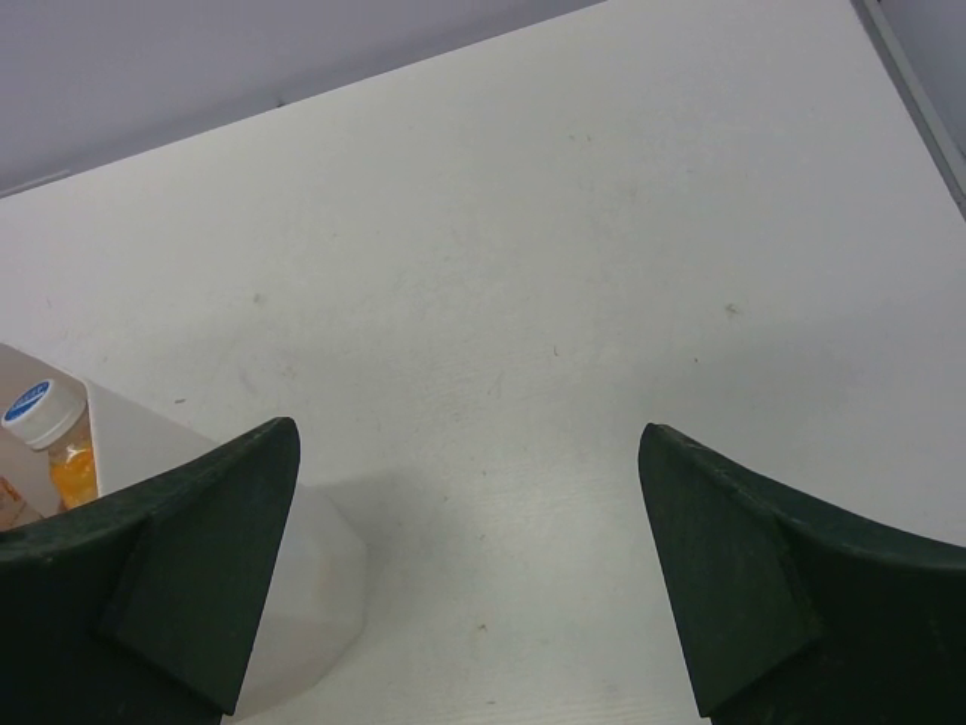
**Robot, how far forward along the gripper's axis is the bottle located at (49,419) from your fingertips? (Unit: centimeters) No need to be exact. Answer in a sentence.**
The fingertips would come level with the bottle located at (49,419) after a forward move of 8 centimeters.

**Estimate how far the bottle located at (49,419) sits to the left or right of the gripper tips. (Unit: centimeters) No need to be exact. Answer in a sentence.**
Laterally, the bottle located at (49,419) lies away from the gripper tips by 20 centimeters left.

